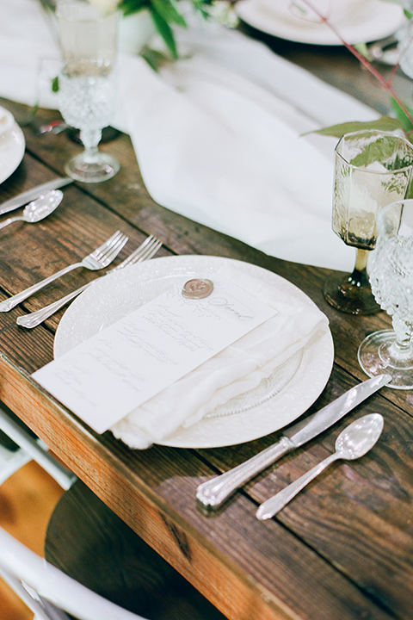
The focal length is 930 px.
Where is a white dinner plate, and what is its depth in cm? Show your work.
Location: (243, 408)
Endpoints: (93, 284), (312, 400)
Size in pixels = √((312 - 93)² + (400 - 284)²) = 248 px
Actual size ≈ 24.2 cm
Depth = focal length × actual size / size in pixels = 930 × 24.2 / 248 = 90.8 cm
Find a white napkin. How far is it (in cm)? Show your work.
Location: (224, 373)
Endpoints: (125, 442), (317, 309)
Size in pixels = √((317 - 125)² + (442 - 309)²) = 234 px
Actual size ≈ 21.5 cm
Depth = focal length × actual size / size in pixels = 930 × 21.5 / 234 = 85.4 cm
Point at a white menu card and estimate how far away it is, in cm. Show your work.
Location: (150, 350)
Endpoints: (57, 398), (253, 296)
Size in pixels = √((253 - 57)² + (398 - 296)²) = 221 px
Actual size ≈ 20.8 cm
Depth = focal length × actual size / size in pixels = 930 × 20.8 / 221 = 87.5 cm
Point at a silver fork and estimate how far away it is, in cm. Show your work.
Location: (58, 304)
Endpoints: (19, 325), (160, 242)
Size in pixels = √((160 - 19)² + (325 - 242)²) = 164 px
Actual size ≈ 18.4 cm
Depth = focal length × actual size / size in pixels = 930 × 18.4 / 164 = 104.3 cm
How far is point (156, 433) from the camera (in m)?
0.810
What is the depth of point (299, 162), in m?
1.225
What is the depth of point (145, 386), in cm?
84.2
